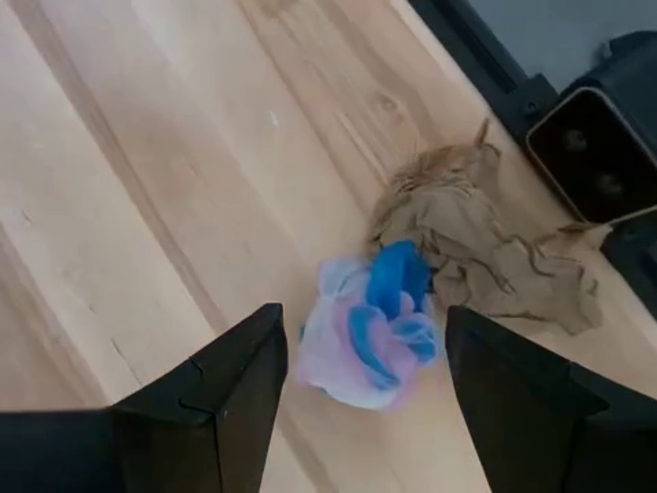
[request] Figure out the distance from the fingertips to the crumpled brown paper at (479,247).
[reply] 5 cm
